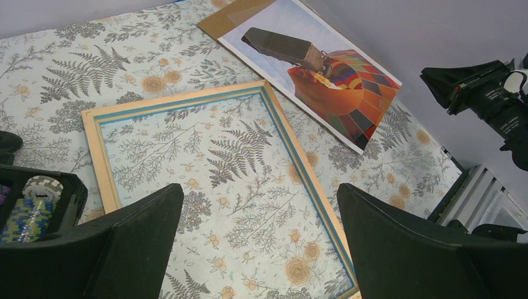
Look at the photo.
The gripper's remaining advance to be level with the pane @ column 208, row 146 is 22.8 centimeters.
